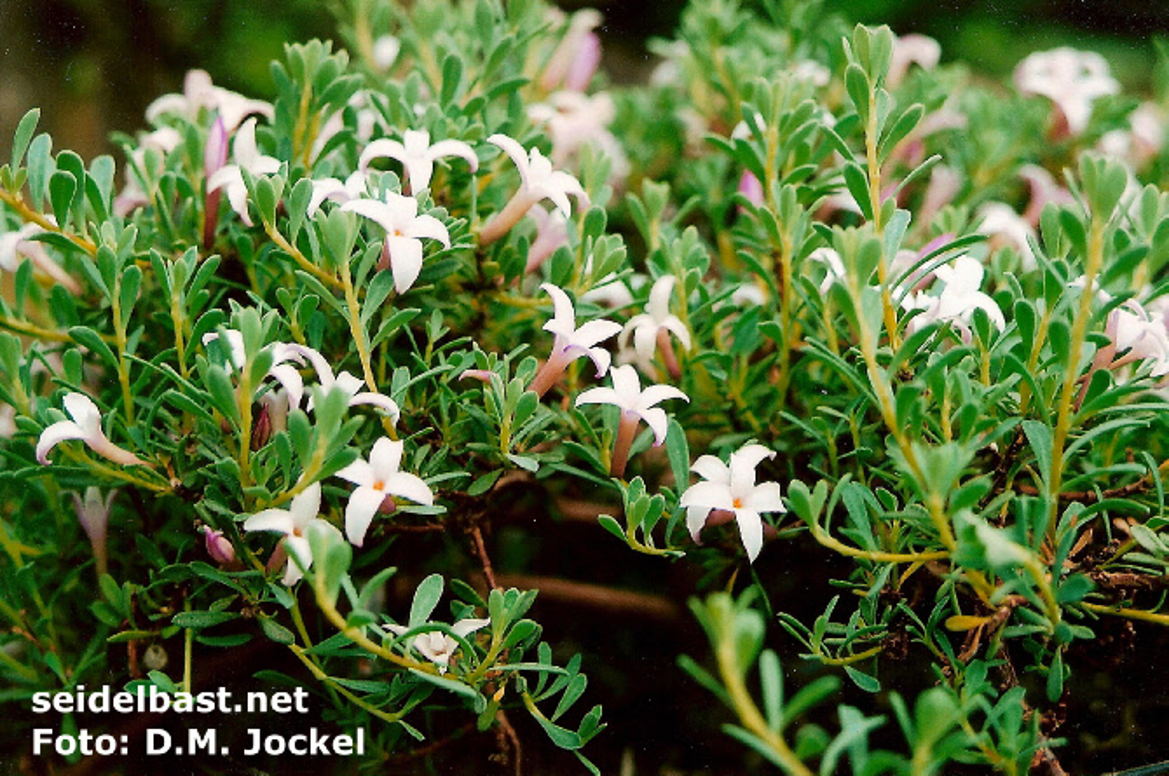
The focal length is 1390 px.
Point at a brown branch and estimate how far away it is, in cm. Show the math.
Location: (597, 597)
Endpoints: (498, 578), (683, 612)
Span in the image = √((683 − 498)² + (612 − 578)²) = 188 px
True span ≈ 2.9 cm
Distance from the camera = focal length × true span / span in the image = 1390 × 2.9 / 188 = 21.4 cm
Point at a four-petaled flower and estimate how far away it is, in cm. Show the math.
Location: (733, 496)
Endpoints: (691, 468), (784, 511)
Span in the image = √((784 − 691)² + (511 − 468)²) = 102 px
True span ≈ 1.3 cm
Distance from the camera = focal length × true span / span in the image = 1390 × 1.3 / 102 = 17.7 cm
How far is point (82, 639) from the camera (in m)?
0.192
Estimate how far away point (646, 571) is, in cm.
22.2
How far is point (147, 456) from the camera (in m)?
0.171
